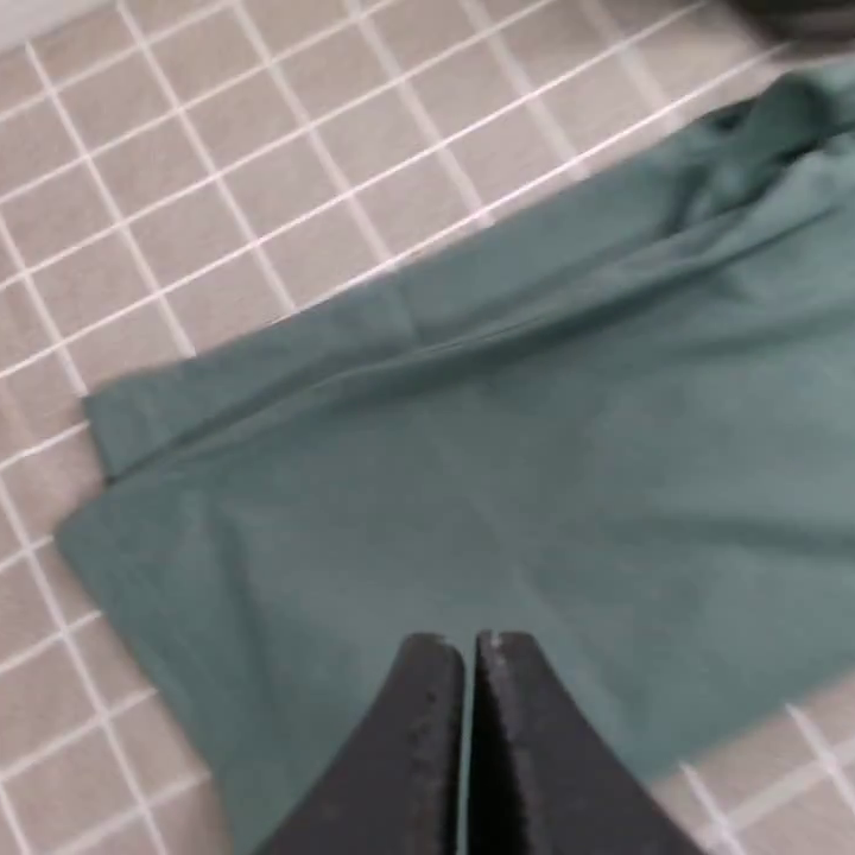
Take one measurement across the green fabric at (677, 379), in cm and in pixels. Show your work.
Physical span ≈ 23.2 cm
Edge pixels: (587, 181), (817, 684)
Apparent span = √((817 - 587)² + (684 - 181)²) = 553 px
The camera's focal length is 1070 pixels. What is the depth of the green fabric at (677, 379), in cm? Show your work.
Distance = focal length · physical span / apparent span = 1070 · 23.2 / 553 = 44.9 cm
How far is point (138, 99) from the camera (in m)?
0.489
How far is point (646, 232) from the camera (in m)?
0.462
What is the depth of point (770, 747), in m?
0.419
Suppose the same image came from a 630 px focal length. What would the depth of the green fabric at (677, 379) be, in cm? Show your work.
Distance = focal length · physical span / apparent span = 630 · 23.2 / 553 = 26.4 cm
